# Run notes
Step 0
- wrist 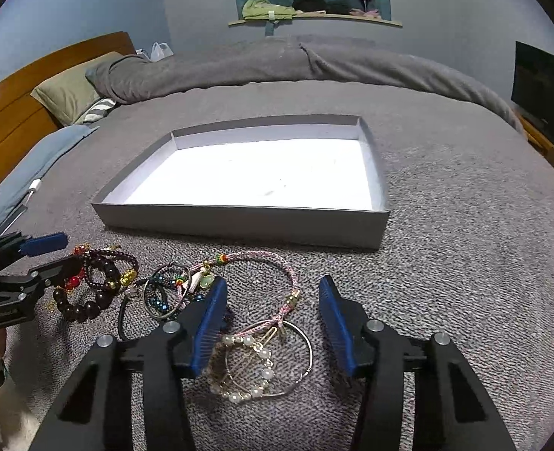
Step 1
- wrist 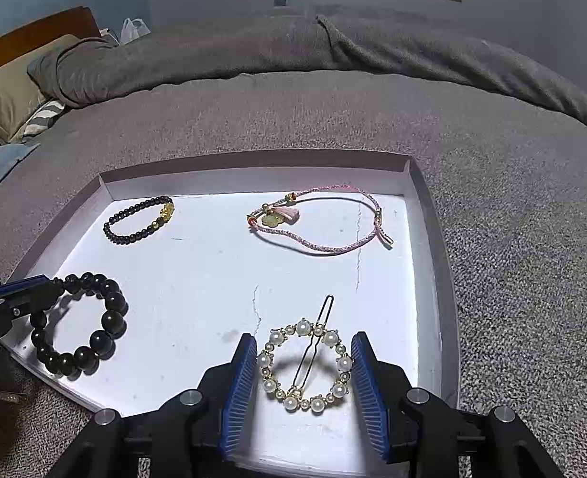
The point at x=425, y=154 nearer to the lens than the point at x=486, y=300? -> nope
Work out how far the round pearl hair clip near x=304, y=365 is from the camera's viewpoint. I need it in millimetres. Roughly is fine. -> It's 125 mm away.
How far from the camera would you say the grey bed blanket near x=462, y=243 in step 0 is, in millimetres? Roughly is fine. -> Maybe 148 mm.
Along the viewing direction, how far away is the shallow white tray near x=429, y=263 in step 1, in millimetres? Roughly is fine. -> 138 mm from the camera.
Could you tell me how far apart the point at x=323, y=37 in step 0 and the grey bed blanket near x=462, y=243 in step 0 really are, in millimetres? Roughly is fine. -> 1258 mm or so.
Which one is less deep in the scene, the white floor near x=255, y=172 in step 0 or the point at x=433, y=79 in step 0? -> The white floor near x=255, y=172 in step 0 is in front.
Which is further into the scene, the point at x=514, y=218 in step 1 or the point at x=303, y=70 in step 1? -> It's the point at x=303, y=70 in step 1.
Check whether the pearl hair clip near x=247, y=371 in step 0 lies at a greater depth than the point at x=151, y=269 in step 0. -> nope
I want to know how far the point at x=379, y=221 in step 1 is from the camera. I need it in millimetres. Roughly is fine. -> Around 188 mm.
